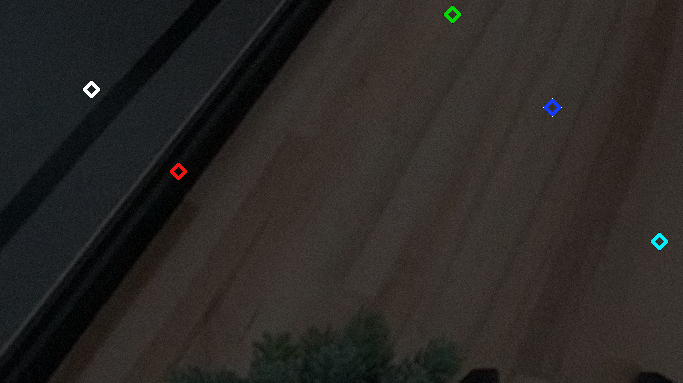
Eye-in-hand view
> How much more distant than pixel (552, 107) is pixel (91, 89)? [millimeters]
About 1546 mm.
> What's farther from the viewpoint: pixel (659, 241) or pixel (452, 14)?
Pixel (452, 14).
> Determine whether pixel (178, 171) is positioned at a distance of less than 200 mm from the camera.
No.
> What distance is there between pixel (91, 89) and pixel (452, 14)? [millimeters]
About 1621 mm.
